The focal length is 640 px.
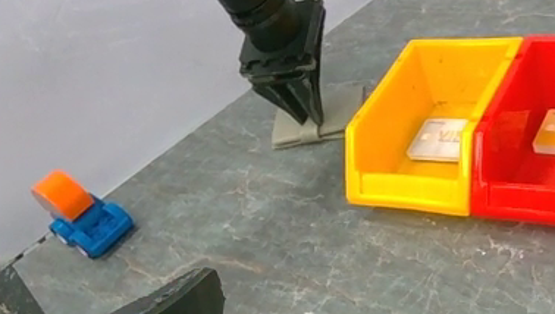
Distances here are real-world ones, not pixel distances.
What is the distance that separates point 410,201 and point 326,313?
115 millimetres

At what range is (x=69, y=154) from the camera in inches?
33.66

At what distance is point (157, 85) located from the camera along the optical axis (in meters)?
0.886

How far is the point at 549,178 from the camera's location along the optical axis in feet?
1.666

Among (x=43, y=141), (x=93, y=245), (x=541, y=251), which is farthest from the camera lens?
(x=43, y=141)

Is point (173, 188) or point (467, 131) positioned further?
point (173, 188)

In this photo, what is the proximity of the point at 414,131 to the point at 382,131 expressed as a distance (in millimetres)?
54

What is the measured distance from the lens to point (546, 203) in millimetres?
443

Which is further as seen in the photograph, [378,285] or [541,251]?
[378,285]

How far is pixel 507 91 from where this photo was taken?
50.9 centimetres

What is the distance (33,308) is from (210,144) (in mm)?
259

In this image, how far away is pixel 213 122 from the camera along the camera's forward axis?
32.89 inches

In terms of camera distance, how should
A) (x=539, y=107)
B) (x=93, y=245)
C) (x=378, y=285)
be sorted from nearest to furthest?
(x=378, y=285) < (x=539, y=107) < (x=93, y=245)

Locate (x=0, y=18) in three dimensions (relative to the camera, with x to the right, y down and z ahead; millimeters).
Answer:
(-292, -148, 775)

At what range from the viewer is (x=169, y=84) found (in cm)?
89.3

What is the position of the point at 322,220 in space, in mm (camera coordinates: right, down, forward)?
(44, 60, 600)

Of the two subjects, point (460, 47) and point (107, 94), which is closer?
point (460, 47)

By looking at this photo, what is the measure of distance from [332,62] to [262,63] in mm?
218

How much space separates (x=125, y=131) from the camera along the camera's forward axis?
882mm

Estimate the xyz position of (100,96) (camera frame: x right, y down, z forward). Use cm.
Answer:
(-21.1, -7.3, 85.2)

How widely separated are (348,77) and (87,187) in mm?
366

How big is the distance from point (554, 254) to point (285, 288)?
9.03 inches

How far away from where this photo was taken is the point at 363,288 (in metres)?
0.512
